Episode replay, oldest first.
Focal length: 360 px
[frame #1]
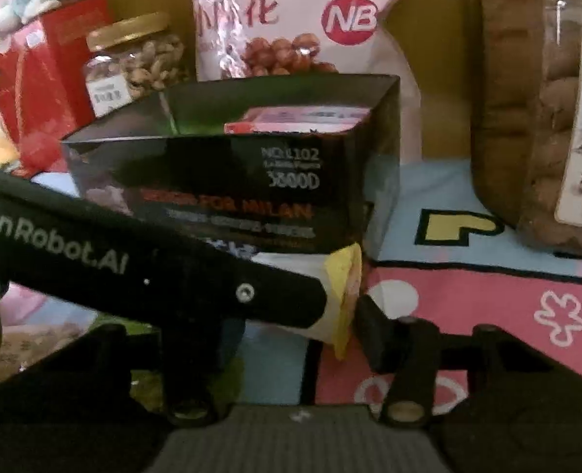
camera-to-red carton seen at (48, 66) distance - 30 cm
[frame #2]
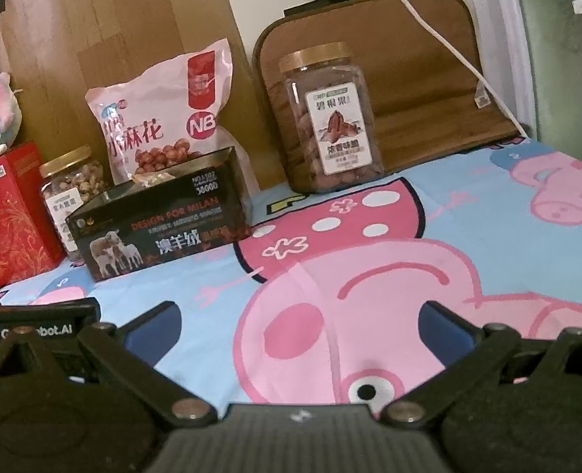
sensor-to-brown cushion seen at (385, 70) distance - 51 cm
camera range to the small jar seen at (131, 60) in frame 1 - 28 cm
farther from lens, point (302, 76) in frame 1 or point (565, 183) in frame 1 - point (302, 76) in frame 1
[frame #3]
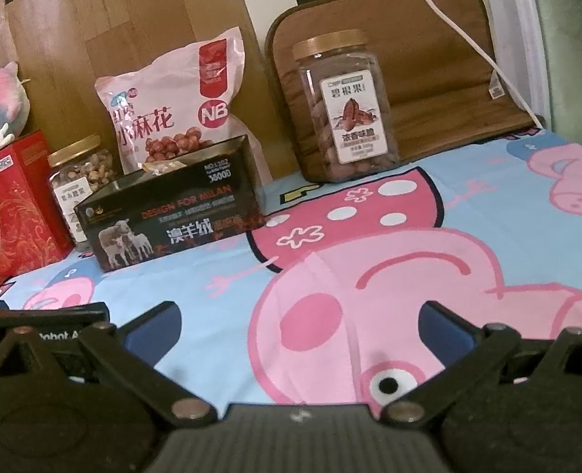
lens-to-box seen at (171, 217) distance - 36 cm
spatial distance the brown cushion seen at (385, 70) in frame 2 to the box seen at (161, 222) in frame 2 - 40 cm
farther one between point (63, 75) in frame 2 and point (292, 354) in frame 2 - point (63, 75) in frame 2
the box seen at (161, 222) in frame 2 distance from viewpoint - 37 cm
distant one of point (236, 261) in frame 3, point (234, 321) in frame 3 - point (236, 261) in frame 3
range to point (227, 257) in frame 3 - 33 cm
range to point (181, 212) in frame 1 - 19 cm
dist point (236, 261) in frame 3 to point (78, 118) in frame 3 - 42 cm
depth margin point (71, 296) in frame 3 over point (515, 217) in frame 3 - 10 cm
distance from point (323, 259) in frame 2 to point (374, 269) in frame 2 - 5 cm
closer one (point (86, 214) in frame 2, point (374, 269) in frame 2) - point (374, 269) in frame 2
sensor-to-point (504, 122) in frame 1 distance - 26 cm
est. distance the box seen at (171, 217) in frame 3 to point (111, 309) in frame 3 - 12 cm
